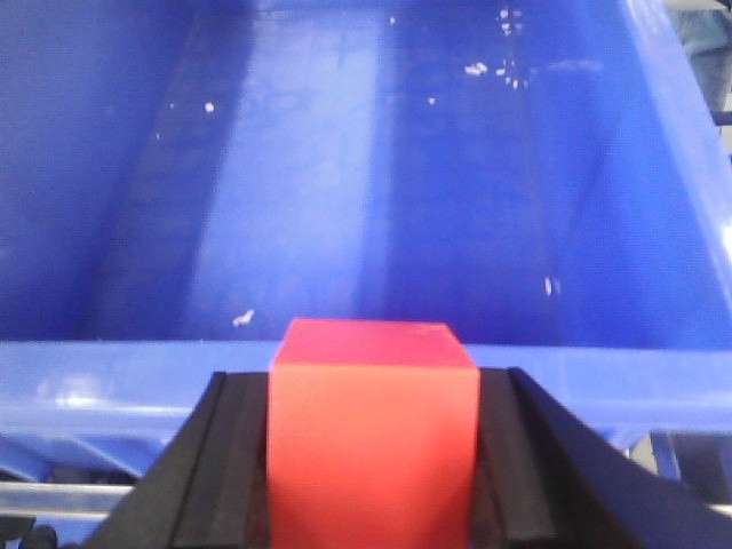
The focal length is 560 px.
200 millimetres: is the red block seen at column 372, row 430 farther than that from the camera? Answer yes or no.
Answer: no
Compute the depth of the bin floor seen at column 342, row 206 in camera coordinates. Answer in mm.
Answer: approx. 421 millimetres
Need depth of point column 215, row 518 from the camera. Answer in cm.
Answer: approx. 7.2 centimetres
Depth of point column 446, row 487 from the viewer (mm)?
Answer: approx. 92 millimetres
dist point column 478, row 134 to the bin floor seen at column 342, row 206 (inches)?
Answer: approx. 5.0 inches
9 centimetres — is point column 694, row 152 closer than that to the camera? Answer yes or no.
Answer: no
